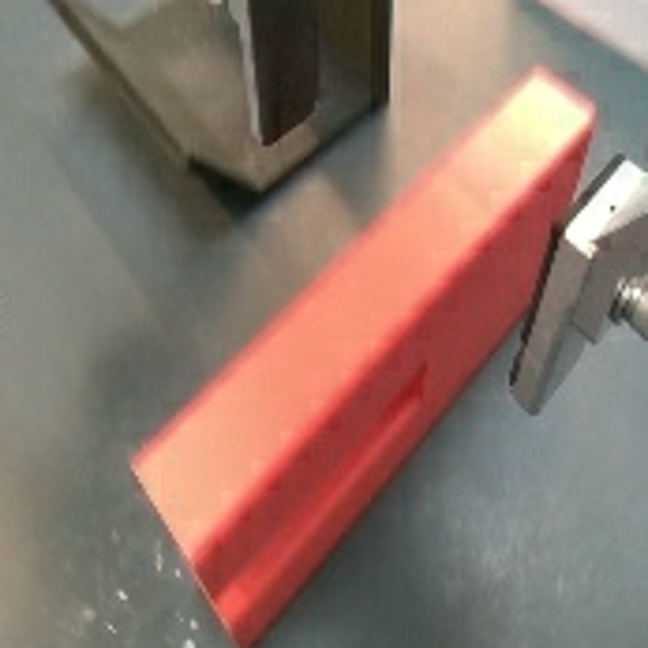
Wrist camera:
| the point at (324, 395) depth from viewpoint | 13.7 cm. |
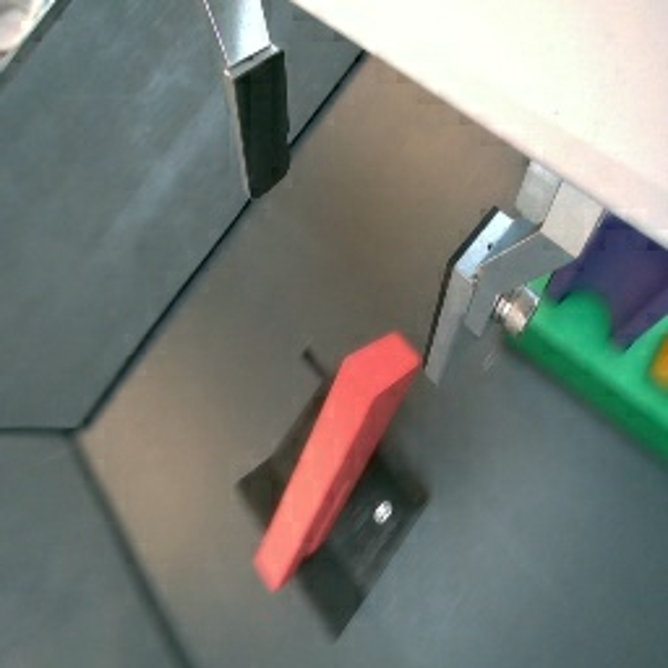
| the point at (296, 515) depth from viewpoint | 26.8 cm. |
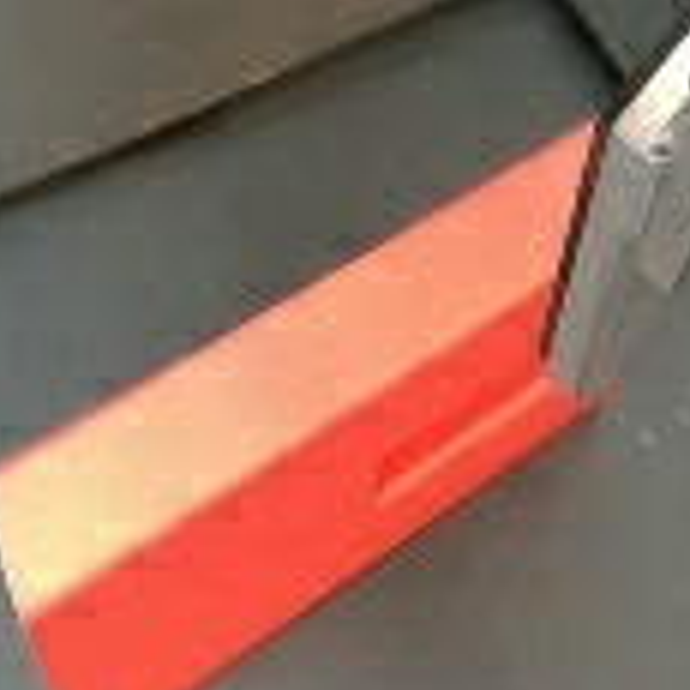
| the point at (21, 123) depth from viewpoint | 27.1 cm. |
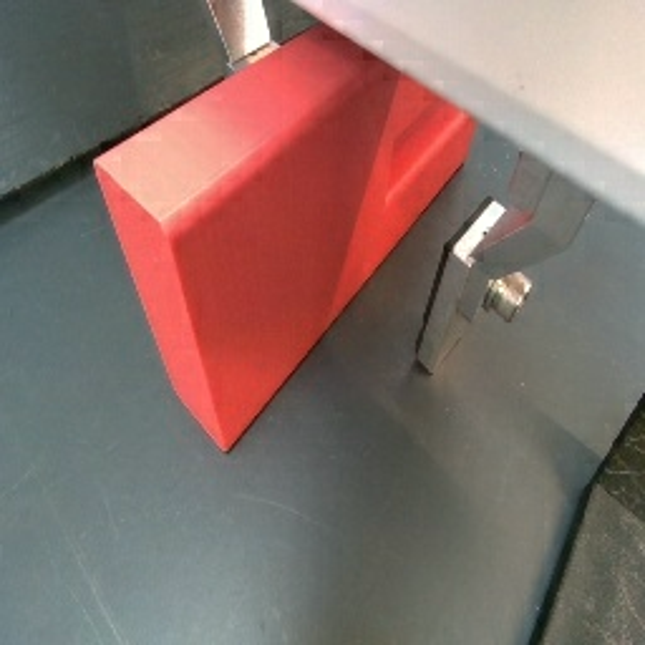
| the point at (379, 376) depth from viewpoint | 12.8 cm. |
